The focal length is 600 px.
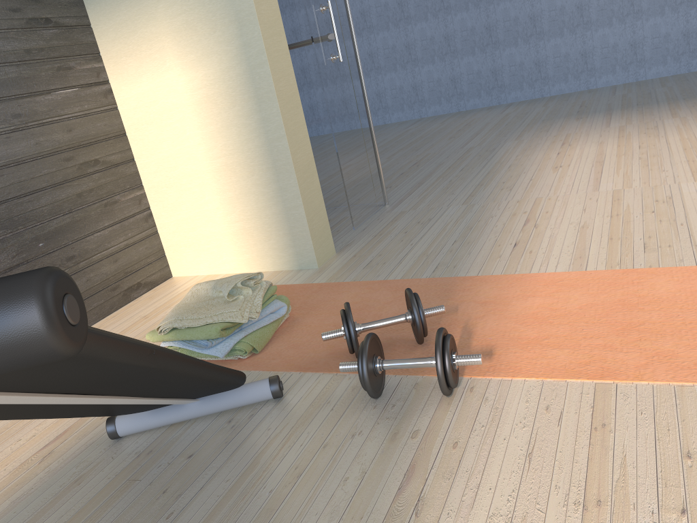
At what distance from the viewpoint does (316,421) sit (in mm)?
1583

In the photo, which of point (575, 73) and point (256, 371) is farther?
point (575, 73)

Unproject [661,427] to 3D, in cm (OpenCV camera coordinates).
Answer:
(66, 35, 128)

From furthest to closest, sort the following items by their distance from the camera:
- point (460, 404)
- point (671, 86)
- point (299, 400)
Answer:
point (671, 86)
point (299, 400)
point (460, 404)

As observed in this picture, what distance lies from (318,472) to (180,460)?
40 centimetres

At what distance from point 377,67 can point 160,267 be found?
5.41 meters

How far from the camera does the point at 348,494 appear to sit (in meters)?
1.29

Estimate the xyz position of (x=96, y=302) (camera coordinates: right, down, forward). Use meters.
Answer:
(-1.14, 0.19, 2.74)

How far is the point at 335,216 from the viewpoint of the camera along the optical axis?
368cm

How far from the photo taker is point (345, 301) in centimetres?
233

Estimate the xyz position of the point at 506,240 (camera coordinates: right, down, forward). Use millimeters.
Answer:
(684, -93, 2609)

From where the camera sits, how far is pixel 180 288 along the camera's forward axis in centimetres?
296

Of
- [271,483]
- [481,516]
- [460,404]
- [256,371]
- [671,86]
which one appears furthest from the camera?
[671,86]

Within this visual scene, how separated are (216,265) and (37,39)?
4.11ft

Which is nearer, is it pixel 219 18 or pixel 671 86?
pixel 219 18

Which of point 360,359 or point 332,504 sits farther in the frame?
point 360,359

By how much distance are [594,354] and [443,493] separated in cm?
63

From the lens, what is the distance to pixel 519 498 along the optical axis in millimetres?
1172

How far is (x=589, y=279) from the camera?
2046 mm

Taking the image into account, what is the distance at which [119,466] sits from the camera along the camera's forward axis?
1.58 meters

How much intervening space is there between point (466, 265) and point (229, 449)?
1.26 m

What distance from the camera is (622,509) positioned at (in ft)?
3.59

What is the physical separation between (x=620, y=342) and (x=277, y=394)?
3.12ft
